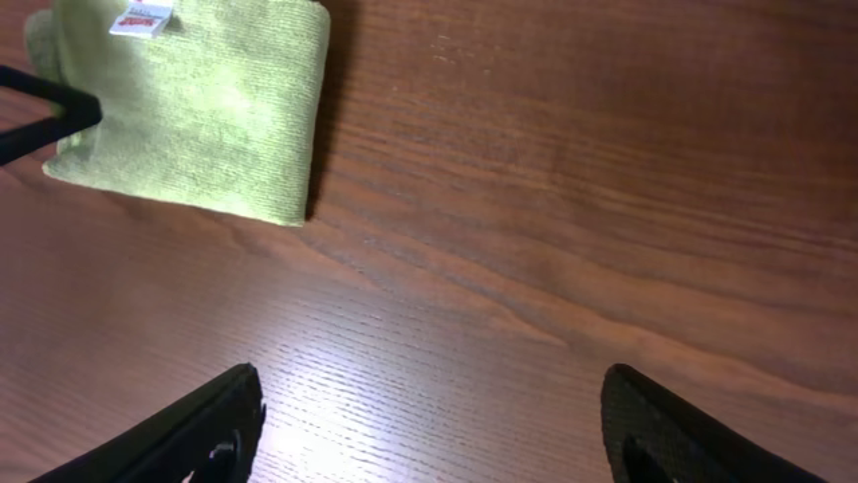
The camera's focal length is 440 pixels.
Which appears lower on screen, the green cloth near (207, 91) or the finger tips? The finger tips
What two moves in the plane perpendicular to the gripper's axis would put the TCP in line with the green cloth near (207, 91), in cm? Left 12.2 cm, then up 4.6 cm
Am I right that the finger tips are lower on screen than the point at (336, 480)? No
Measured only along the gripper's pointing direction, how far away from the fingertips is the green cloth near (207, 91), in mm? Approx. 179 mm
